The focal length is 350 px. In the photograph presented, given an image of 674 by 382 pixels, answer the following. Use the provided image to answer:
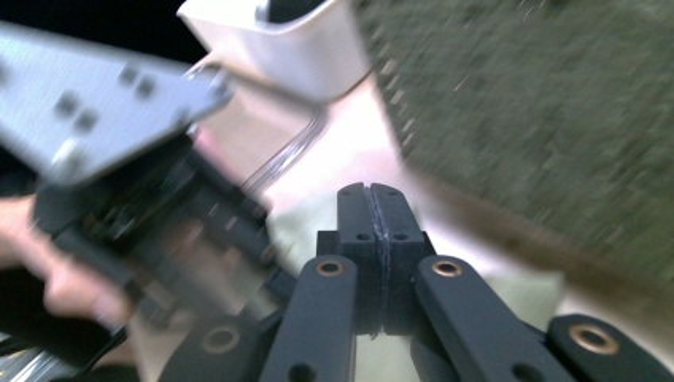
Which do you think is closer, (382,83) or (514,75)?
(514,75)

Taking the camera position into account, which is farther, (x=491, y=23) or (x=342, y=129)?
(x=342, y=129)

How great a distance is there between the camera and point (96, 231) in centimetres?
14.2

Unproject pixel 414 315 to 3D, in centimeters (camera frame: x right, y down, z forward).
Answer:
(1.7, 2.8, 7.6)

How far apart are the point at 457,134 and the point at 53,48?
164mm

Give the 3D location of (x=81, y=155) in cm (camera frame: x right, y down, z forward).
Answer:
(-8.1, -1.1, 10.8)

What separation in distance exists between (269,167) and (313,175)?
45mm

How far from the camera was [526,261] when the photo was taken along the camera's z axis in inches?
6.26

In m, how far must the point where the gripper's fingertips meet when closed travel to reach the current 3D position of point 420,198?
0.10

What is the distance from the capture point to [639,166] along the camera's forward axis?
0.11 metres

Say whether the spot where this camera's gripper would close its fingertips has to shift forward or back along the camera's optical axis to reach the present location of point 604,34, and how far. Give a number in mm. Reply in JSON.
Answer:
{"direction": "back", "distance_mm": 22}

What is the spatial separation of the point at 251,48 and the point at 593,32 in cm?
29.3

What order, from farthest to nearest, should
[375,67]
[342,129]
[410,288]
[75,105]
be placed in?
1. [342,129]
2. [375,67]
3. [75,105]
4. [410,288]

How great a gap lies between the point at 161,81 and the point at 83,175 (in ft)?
0.14

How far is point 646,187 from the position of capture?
11.1cm

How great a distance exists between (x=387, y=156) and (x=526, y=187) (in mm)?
101

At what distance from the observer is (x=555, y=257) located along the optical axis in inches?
6.10

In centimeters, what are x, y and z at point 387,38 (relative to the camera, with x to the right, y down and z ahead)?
(2.3, -6.7, 15.3)

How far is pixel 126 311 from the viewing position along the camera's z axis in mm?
142

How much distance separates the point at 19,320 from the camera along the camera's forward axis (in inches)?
15.22

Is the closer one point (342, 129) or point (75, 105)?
point (75, 105)

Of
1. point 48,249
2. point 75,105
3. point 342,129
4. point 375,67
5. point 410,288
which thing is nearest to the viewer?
point 410,288

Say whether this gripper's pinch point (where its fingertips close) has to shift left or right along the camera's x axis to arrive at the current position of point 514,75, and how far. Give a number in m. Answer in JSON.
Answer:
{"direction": "right", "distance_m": 0.053}

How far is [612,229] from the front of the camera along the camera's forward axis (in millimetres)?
133

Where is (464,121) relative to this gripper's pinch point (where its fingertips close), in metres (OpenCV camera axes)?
(0.049, -0.037, 0.042)

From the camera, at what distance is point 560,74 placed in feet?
0.35

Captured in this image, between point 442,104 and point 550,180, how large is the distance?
5.5cm
